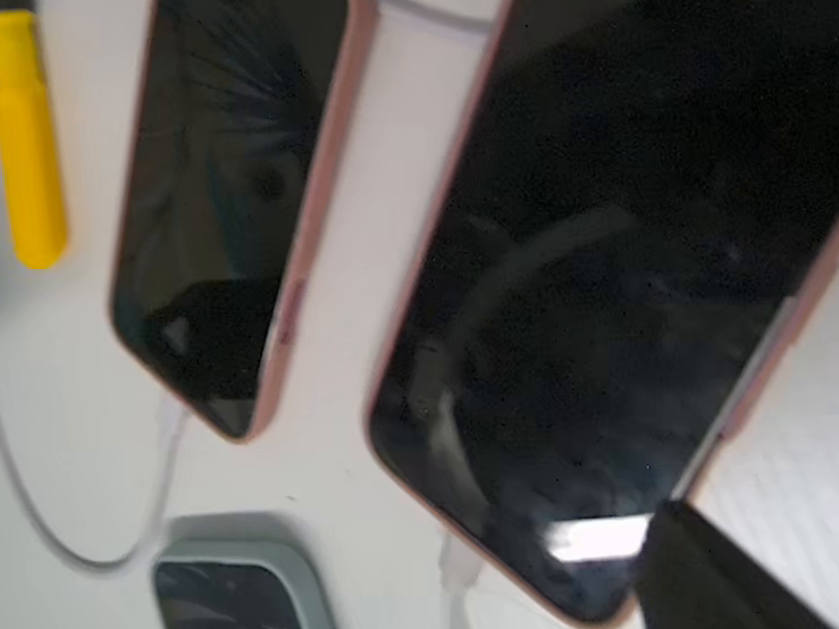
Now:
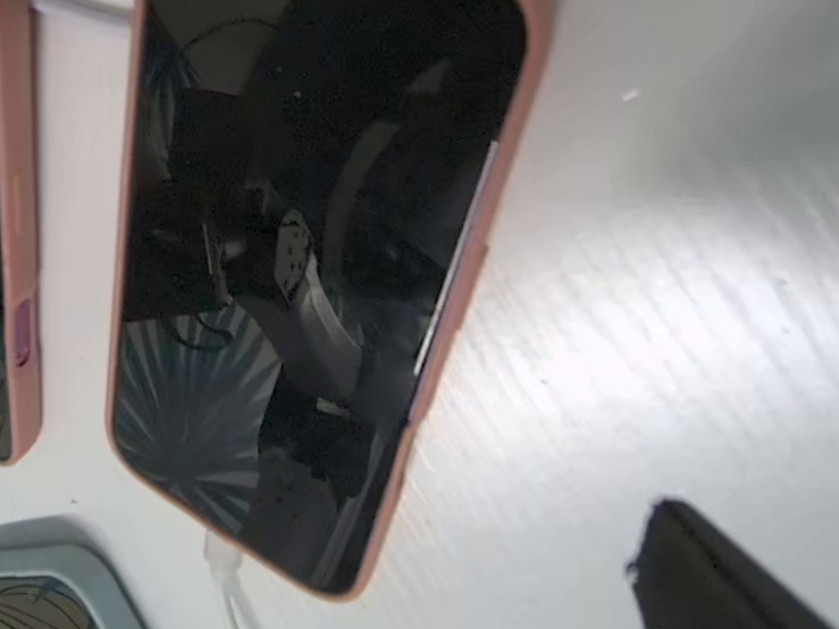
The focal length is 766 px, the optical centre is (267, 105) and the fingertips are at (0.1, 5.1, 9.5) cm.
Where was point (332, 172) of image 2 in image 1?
[679, 173]
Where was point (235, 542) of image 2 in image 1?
[482, 551]
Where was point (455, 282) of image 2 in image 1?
[802, 289]
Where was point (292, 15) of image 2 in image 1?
[662, 26]
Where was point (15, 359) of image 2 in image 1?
[278, 334]
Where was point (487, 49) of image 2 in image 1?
out of view
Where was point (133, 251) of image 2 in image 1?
[437, 242]
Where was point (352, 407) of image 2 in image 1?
[652, 415]
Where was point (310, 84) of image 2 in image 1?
[673, 88]
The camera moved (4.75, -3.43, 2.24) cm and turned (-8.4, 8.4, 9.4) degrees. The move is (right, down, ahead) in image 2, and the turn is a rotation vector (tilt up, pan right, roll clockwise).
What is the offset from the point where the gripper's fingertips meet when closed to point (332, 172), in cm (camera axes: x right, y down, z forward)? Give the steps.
Same point in image 1: (679, 173)
Lens distortion: small
Corrected for the turn = (679, 173) rotated by (8.4, -8.4, -9.4) degrees = (542, 5)
Disparity in x = 542 - 332 = 210 px
Pixels from centre = 542 - 267 = 275 px
Depth = (focal length × move right - pixels from centre × move ahead) / disparity = (766 × 4.75 - 275 × 2.24) / 210 = (3638.5 - 616) / 210 = 3022.5 / 210 = 14.4 cm
Right of the camera = (x - centre x) × depth / focal length = (332 - 267) × 14.4 / 766 = 1.2 cm
Down from the camera = (y - centre y) × depth / focal length = (172 - 105) × 14.4 / 766 = 1.3 cm
From the fingertips = (right, down, depth) - fingertips = (1.2, 1.3, 14.4) - (0.1, 5.1, 9.5) = (1.1, -3.8, 4.9) cm
Between the fingers? no
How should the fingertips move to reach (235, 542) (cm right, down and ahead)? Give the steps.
Same point in image 1: (482, 551)
Lens distortion: small
Corrected for the turn = (482, 551) rotated by (8.4, -8.4, -9.4) degrees = (409, 373)
Disparity in x = 409 - 235 = 174 px
Pixels from centre = 409 - 267 = 142 px
Depth = (focal length × move right - pixels from centre × move ahead) / disparity = (766 × 4.75 - 142 × 2.24) / 174 = (3638.5 - 318.08) / 174 = 3320.42 / 174 = 19.1 cm
Right of the camera ≈ -0.8 cm
Down from the camera ≈ 10.2 cm
From the fingertips = (right, down, depth) - fingertips = (-0.8, 10.2, 19.1) - (0.1, 5.1, 9.5) = (-0.9, 5.1, 9.6) cm
Between the fingers? no
